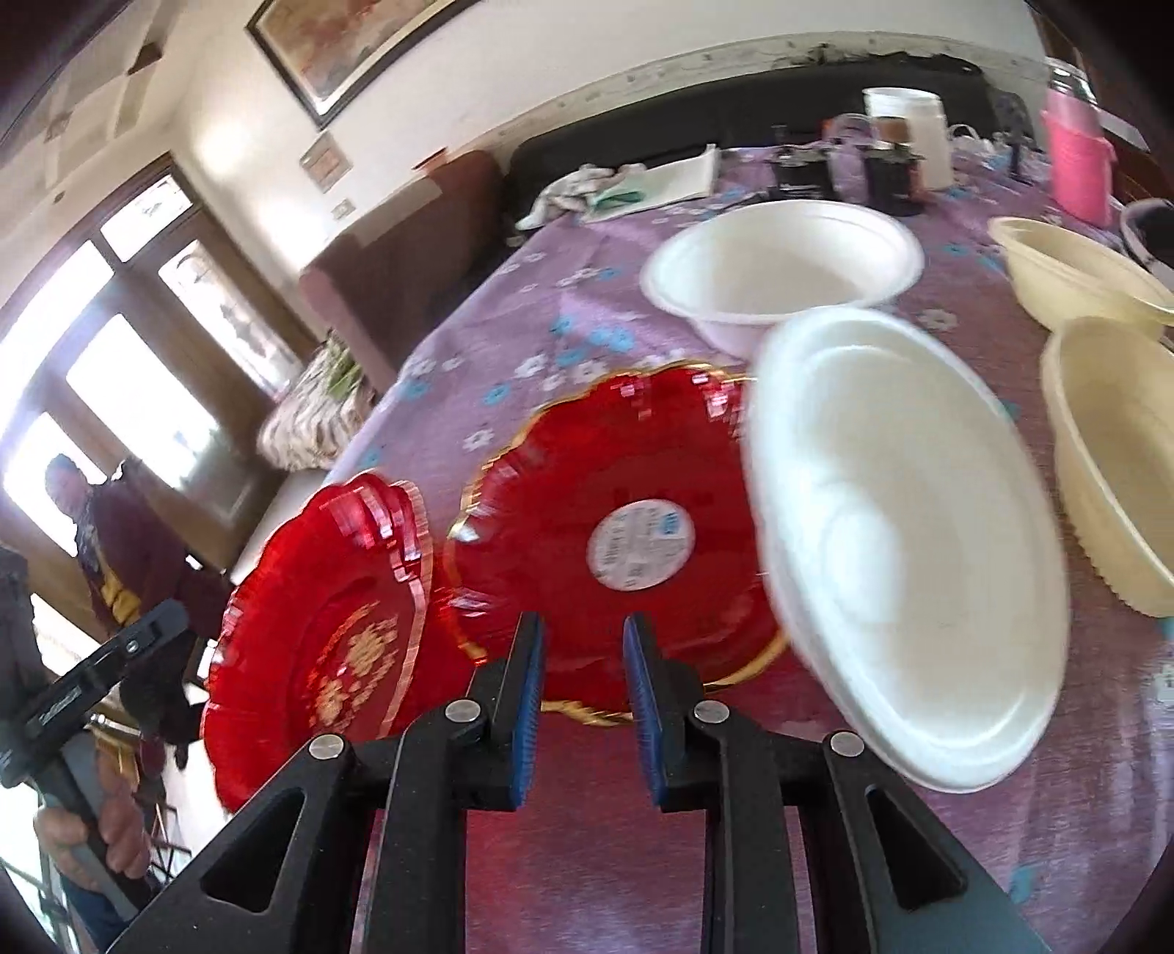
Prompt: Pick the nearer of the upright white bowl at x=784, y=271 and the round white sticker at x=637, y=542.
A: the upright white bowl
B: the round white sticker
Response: B

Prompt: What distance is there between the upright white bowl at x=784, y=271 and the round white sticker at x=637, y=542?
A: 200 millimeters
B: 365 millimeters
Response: A

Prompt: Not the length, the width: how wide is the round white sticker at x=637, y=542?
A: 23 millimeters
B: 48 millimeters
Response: B

